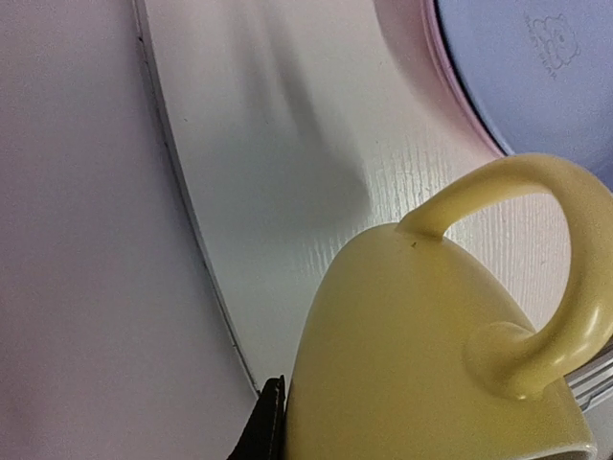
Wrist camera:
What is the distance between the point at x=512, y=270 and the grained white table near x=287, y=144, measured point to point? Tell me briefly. ~19.2 cm
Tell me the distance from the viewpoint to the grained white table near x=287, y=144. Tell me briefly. Close to 19.1 cm.
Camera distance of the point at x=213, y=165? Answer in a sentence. The depth is 19.6 cm.
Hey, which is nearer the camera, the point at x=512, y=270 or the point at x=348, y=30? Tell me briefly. The point at x=348, y=30, I think.
